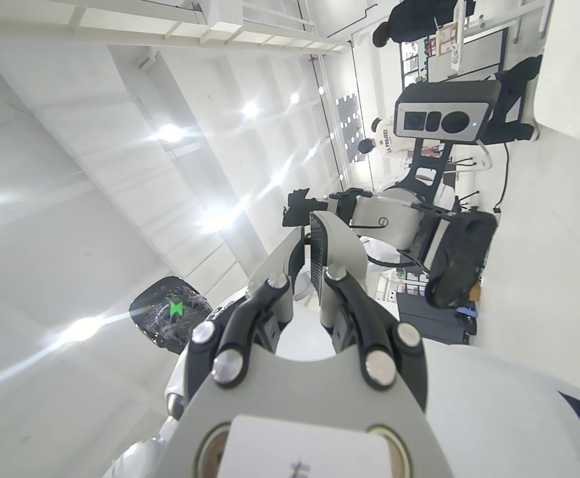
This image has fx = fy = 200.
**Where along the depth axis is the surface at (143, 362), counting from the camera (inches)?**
112.2 inches

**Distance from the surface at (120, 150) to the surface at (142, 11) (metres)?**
1.462 metres

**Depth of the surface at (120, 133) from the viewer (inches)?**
94.4 inches

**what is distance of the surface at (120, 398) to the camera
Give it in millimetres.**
2553 millimetres

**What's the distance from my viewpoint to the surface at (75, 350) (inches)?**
85.5 inches

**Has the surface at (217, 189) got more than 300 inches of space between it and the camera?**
no

